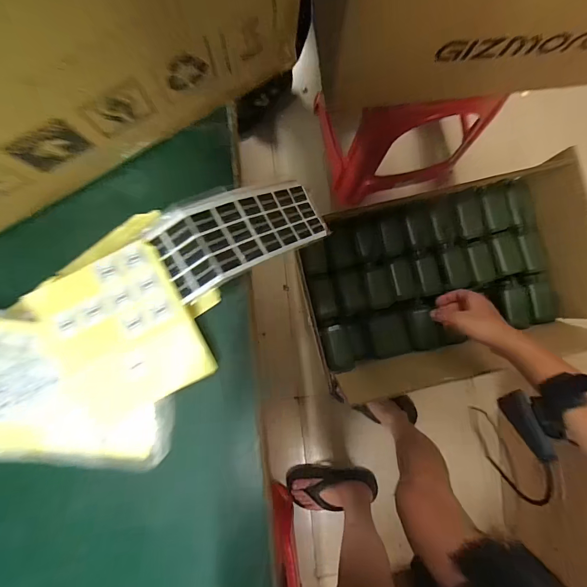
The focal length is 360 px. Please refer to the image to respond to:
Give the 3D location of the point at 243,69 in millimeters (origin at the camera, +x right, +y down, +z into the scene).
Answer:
(-35, -161, 257)

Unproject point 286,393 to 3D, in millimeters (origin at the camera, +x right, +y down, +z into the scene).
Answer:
(-20, 278, 1001)

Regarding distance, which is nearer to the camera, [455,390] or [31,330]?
[31,330]

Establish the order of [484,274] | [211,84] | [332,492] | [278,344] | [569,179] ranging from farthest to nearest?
[278,344] > [332,492] > [484,274] > [569,179] > [211,84]

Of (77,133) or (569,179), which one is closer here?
(77,133)

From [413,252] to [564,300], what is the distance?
303mm

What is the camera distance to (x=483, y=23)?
738 mm

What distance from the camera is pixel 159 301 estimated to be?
0.261 meters

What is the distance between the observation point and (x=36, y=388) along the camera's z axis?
266 millimetres

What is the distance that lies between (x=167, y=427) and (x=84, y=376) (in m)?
0.072

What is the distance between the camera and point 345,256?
754 millimetres

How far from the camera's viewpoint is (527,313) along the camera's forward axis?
75.5 cm

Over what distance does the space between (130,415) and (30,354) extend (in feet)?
0.276

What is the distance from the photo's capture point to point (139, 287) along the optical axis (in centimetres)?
26.2

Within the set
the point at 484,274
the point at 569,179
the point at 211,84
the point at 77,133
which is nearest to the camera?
the point at 77,133

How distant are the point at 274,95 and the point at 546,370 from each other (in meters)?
0.940

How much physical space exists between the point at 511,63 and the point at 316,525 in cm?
118.3

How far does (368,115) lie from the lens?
800 millimetres

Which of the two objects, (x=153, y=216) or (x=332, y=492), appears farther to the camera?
(x=332, y=492)

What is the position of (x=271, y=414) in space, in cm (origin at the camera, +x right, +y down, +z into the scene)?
(-6.0, 33.1, 98.3)

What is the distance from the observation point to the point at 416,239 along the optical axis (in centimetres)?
76.2

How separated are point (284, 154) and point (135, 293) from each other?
0.900 metres

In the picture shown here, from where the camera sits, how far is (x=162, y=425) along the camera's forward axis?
0.275 metres
